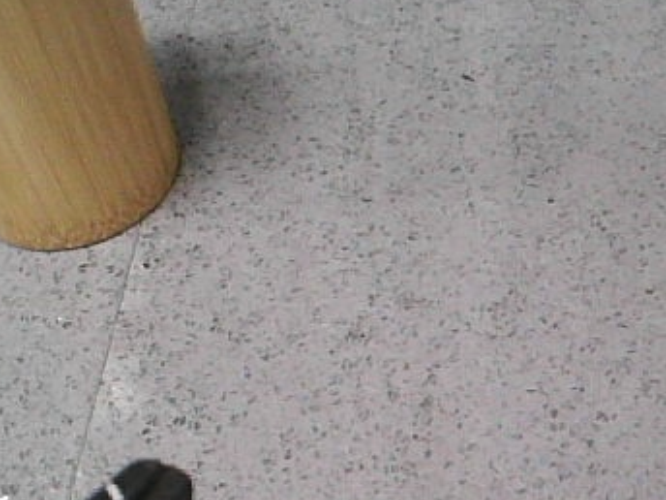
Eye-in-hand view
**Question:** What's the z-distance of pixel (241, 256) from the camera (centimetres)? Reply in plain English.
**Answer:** 35.4 centimeters.

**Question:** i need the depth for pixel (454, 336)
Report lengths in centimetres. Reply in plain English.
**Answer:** Somewhere near 32.4 centimeters.

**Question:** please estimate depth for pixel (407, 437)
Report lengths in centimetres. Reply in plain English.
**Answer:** 30.3 centimeters or so.

